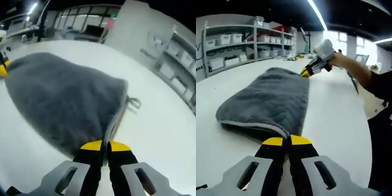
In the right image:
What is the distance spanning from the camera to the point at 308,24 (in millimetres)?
3816

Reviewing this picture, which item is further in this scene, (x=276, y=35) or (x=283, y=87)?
(x=276, y=35)

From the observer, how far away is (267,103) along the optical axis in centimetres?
17.2

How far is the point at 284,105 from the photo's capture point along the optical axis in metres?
0.17

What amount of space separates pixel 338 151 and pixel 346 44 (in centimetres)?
634.9

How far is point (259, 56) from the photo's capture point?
9.710ft

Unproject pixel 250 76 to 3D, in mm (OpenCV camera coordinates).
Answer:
(-248, -121, 444)

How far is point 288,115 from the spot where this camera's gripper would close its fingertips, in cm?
3.6

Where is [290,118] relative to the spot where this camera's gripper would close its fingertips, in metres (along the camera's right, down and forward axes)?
(0.009, -0.014, 0.027)

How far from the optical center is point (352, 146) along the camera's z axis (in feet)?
0.37

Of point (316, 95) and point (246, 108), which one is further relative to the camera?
point (316, 95)

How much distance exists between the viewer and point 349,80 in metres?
0.46

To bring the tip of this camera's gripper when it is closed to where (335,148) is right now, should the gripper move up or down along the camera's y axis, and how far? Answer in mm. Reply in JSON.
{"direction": "down", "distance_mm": 32}

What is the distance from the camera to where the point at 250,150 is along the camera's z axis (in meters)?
0.11

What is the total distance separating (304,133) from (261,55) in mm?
3461

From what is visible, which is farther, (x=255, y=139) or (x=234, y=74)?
(x=234, y=74)

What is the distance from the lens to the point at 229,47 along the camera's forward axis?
5.891ft

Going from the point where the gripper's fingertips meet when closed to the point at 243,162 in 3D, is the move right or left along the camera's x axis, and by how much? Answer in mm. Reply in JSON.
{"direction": "left", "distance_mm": 31}

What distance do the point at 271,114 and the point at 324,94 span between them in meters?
0.20

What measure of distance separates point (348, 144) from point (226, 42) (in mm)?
2464

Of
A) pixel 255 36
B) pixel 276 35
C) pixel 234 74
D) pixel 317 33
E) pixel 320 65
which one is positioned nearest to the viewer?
pixel 320 65

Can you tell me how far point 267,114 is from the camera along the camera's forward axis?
14.6 cm

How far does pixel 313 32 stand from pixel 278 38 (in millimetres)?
3280

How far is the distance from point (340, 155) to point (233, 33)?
130.53 inches

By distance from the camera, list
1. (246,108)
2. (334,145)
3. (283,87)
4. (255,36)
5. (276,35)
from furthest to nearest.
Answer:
(276,35)
(255,36)
(283,87)
(246,108)
(334,145)

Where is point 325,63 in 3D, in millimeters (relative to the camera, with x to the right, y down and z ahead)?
(126, -135, 312)

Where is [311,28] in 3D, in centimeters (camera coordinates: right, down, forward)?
(137.2, -474.5, 454.7)
